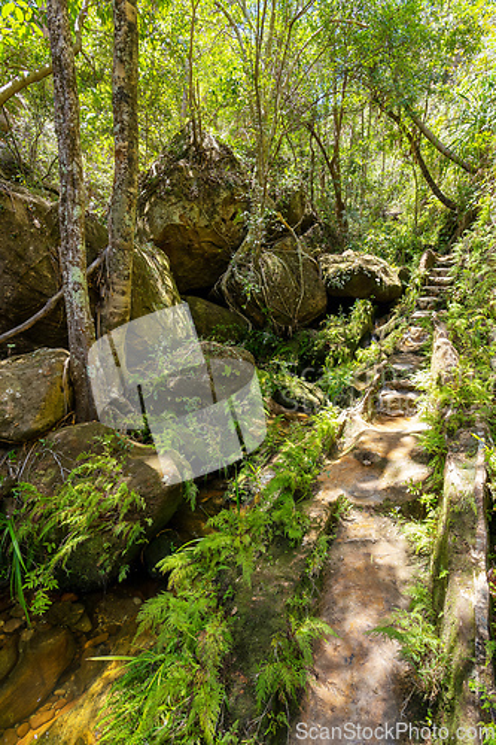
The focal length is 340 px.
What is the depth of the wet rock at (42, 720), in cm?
289.5
